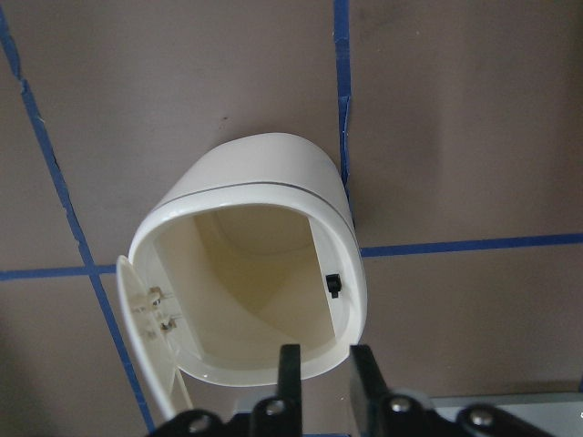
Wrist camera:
- the spot at (317,59) or the spot at (83,243) farther away: the spot at (83,243)
- d(the spot at (71,347), the spot at (427,92)): 0.427 m
- depth at the spot at (427,92): 0.309 m
